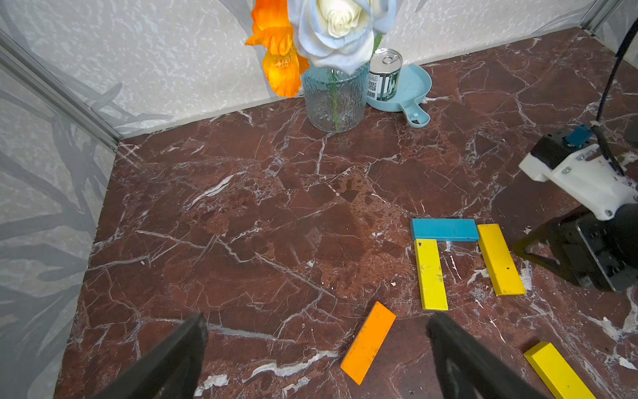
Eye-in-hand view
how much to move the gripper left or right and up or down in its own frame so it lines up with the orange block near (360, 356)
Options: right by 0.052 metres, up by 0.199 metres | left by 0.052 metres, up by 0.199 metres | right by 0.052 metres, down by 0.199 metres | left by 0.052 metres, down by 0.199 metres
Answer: right by 0.052 metres, down by 0.199 metres
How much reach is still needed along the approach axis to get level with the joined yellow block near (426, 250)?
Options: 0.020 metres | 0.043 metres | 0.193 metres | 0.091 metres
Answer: 0.193 metres
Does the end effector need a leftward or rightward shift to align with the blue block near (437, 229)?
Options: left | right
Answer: right
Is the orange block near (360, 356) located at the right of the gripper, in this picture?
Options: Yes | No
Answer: Yes
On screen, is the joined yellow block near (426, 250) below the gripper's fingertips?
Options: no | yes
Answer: no
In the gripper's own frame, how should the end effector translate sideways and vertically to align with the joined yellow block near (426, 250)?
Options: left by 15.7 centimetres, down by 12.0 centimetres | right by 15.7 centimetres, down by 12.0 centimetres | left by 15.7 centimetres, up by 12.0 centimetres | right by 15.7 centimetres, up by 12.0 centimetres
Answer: right by 15.7 centimetres, down by 12.0 centimetres
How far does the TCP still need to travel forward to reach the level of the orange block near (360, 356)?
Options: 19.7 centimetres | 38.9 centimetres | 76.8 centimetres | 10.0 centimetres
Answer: 10.0 centimetres
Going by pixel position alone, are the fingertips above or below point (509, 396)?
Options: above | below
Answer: above
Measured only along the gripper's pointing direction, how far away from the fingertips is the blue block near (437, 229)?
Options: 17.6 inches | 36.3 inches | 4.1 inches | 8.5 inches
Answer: 8.5 inches
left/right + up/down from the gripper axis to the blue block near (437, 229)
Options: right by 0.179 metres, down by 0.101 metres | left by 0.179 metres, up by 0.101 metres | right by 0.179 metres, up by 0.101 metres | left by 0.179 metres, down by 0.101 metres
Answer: right by 0.179 metres, down by 0.101 metres
